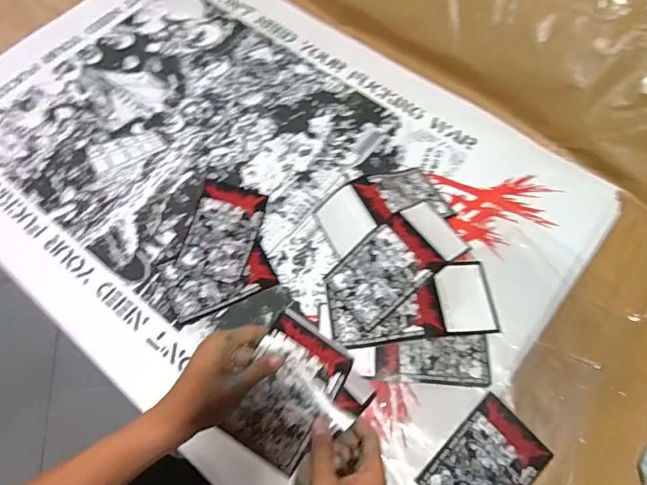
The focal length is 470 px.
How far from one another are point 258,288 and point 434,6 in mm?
542

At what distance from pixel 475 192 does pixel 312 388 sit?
397 millimetres

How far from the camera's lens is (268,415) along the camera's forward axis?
1.540 ft

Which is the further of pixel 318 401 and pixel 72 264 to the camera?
pixel 72 264

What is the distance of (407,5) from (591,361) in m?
0.615

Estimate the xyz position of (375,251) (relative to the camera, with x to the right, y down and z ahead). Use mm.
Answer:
(67, 12, 616)

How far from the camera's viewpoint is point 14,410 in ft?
4.919

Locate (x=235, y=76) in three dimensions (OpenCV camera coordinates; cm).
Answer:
(-15.0, -28.0, 77.8)

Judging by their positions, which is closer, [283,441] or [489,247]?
[283,441]

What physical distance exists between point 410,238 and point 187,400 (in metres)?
0.337

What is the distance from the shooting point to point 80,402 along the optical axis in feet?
4.283

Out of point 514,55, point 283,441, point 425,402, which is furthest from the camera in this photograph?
point 514,55

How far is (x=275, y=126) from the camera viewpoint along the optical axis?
0.738m

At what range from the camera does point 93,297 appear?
604 millimetres

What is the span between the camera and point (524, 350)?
0.609 meters

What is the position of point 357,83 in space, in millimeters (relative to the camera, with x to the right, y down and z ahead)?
(55, -267, 785)

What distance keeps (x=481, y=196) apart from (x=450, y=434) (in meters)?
0.340

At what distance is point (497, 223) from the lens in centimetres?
68.6

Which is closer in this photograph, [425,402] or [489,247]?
[425,402]

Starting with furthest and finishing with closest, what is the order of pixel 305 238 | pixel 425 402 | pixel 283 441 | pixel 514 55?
1. pixel 514 55
2. pixel 305 238
3. pixel 425 402
4. pixel 283 441

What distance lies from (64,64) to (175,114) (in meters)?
0.230

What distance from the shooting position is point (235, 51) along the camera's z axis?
0.804 metres

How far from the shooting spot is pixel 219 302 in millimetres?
612
